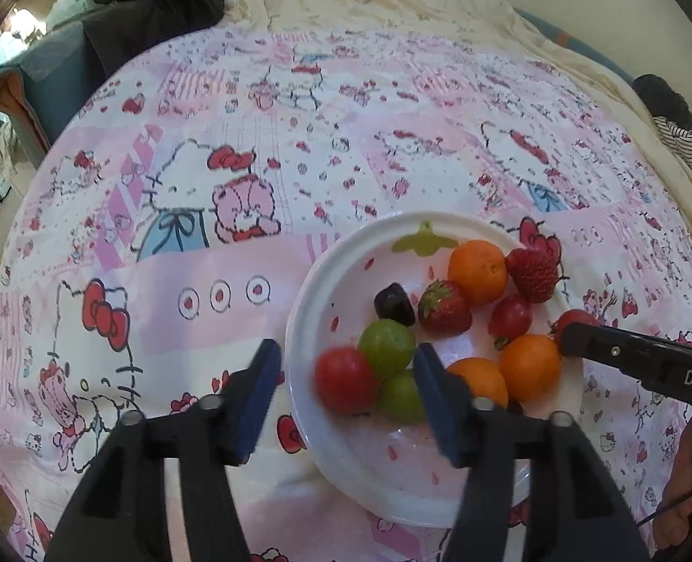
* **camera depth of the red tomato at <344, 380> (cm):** 12.7
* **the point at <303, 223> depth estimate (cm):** 17.7
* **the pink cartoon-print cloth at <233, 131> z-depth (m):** 0.225
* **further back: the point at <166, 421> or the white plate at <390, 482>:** white plate at <390, 482>
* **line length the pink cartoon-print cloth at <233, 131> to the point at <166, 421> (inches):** 9.7
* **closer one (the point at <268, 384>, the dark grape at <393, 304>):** point at <268, 384>
